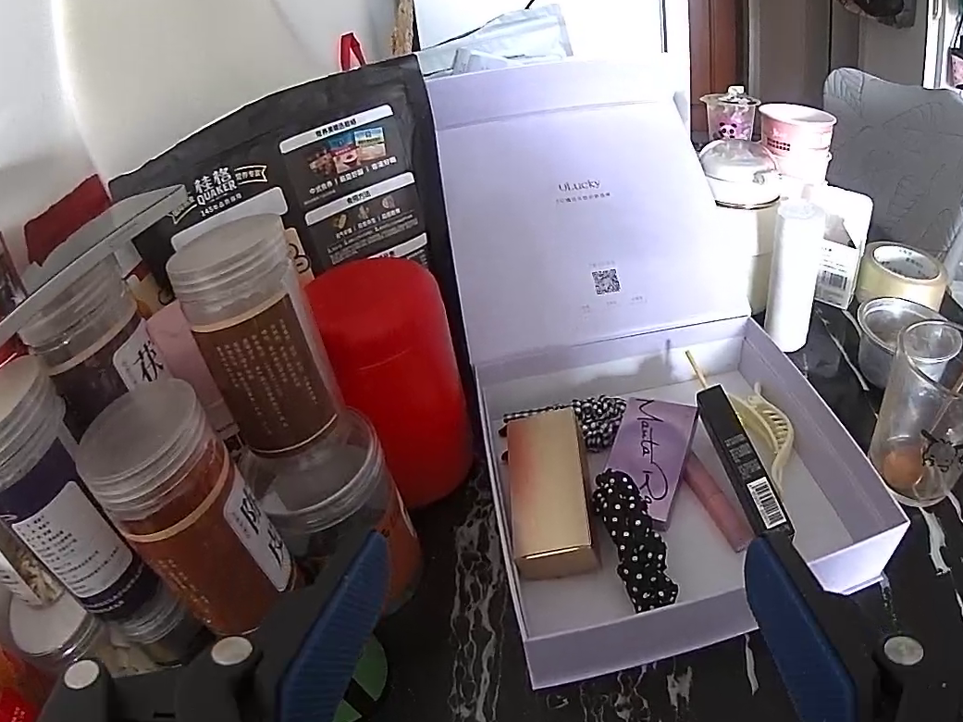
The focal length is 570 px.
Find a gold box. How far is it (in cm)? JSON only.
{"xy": [551, 496], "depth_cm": 32.2}
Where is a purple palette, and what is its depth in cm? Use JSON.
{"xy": [652, 449], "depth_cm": 36.9}
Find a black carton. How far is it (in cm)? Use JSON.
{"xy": [745, 458], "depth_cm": 33.9}
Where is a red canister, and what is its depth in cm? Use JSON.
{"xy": [388, 367], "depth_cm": 30.7}
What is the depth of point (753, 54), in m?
3.09
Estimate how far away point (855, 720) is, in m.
0.06
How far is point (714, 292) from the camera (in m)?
0.43
